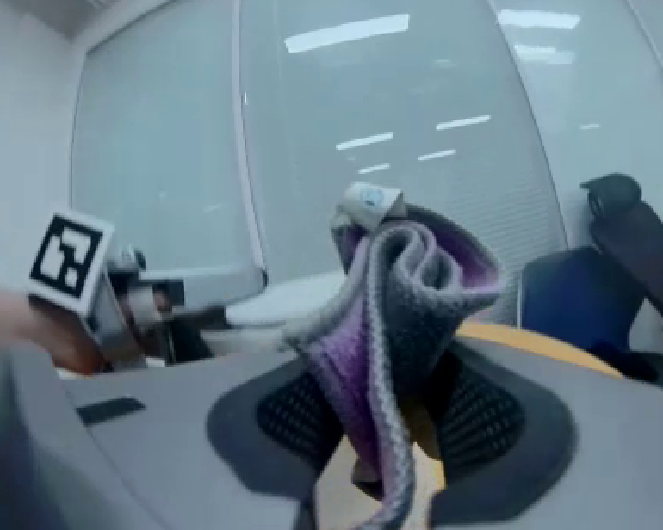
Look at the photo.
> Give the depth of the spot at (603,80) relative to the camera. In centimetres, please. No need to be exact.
55 centimetres
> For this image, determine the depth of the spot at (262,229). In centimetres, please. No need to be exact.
91 centimetres
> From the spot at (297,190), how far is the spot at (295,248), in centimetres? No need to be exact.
20 centimetres
